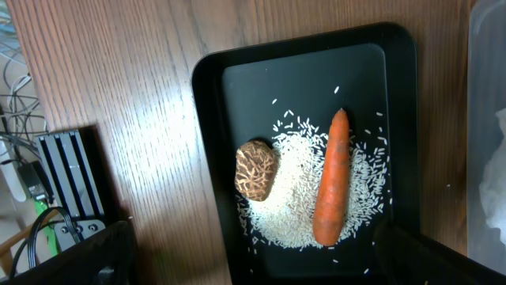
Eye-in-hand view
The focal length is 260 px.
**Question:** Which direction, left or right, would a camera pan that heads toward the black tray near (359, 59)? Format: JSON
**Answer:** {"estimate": "right"}

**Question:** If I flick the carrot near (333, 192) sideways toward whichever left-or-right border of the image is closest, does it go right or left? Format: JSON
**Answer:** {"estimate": "right"}

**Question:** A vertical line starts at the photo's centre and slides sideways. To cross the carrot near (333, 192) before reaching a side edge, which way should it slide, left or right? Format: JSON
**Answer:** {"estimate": "right"}

